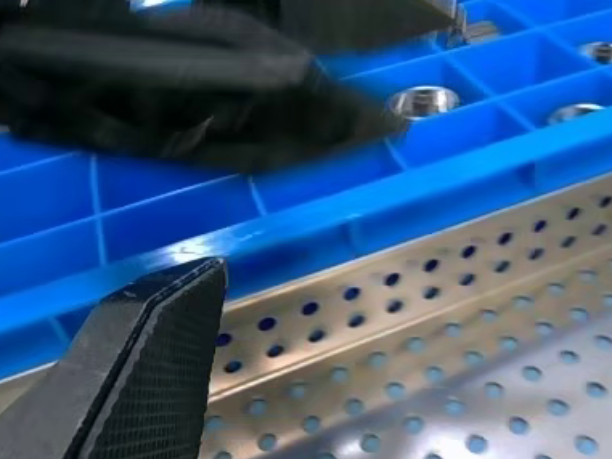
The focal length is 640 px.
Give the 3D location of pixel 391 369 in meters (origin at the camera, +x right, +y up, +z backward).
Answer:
(0.030, -0.048, -0.217)

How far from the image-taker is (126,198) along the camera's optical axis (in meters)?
0.276

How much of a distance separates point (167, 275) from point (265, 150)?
0.103 feet

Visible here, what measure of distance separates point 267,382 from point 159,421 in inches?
5.81

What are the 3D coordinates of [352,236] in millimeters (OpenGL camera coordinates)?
(15, -2, -201)

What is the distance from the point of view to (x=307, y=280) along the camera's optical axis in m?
0.201

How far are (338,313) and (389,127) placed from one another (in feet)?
0.376

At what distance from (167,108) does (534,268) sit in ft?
0.558

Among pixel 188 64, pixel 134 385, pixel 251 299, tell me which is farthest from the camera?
pixel 251 299

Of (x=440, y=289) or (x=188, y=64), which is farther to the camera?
(x=440, y=289)

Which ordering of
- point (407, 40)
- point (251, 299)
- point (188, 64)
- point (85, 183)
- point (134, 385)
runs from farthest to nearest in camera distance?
1. point (85, 183)
2. point (251, 299)
3. point (407, 40)
4. point (188, 64)
5. point (134, 385)

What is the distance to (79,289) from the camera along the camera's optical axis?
0.186 metres

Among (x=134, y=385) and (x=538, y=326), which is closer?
(x=134, y=385)

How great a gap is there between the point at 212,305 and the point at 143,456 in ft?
0.097

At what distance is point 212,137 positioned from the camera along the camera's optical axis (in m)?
0.114

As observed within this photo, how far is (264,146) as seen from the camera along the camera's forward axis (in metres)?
0.114

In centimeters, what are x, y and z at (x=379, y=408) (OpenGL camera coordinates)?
(2.5, -5.9, -20.7)

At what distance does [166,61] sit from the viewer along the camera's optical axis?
0.349 ft

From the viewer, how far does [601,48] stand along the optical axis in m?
0.297

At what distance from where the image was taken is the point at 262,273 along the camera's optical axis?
0.660 ft

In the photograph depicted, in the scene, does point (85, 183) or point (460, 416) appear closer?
point (460, 416)

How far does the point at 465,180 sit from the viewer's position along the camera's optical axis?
0.200 metres

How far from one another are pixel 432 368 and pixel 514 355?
0.029 m
